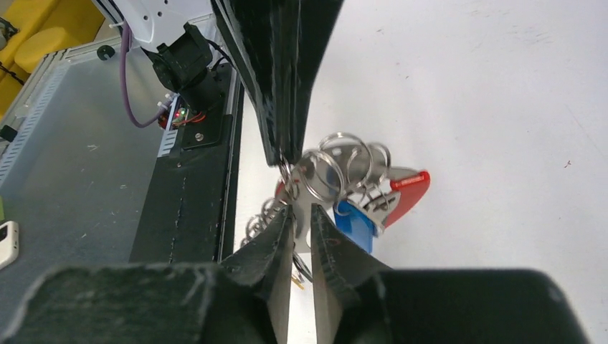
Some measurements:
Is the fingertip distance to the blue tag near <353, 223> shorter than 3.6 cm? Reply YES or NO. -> YES
